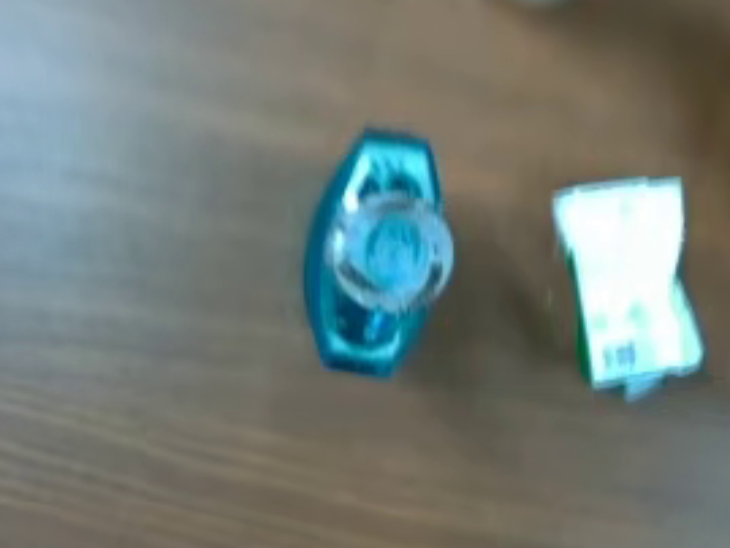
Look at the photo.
**what depth is pixel (90, 153) at
A) 39.2 cm
B) 83.8 cm**
A

**Guess how far pixel (204, 221) is from the lens.
A) 39.5 cm
B) 25.2 cm**
A

**Quick one: depth of pixel (424, 478)?
A) 75.9 cm
B) 40.4 cm**
B

**How far apart are pixel (88, 174) and pixel (424, 478) in real space, point to point?
A) 6.1 cm
B) 9.0 cm
C) 13.3 cm
D) 19.7 cm**
D

